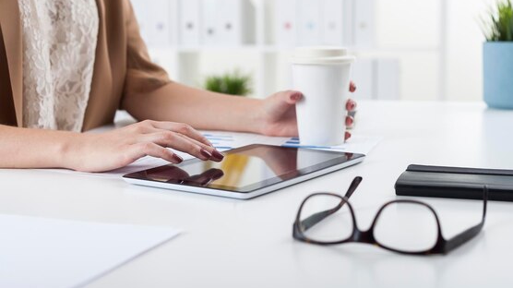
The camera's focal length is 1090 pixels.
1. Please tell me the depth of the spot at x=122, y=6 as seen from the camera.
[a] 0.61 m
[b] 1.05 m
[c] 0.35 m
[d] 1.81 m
d
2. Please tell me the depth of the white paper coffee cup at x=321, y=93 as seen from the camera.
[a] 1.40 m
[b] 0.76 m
a
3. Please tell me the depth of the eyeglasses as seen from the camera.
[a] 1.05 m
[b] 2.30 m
a
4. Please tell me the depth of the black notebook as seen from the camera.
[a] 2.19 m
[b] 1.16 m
b
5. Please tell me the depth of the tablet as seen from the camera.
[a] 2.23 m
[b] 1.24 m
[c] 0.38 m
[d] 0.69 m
b
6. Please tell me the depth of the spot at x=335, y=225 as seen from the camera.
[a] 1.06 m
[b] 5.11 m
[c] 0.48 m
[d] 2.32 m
a
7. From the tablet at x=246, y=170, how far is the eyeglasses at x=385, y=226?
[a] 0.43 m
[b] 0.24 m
b
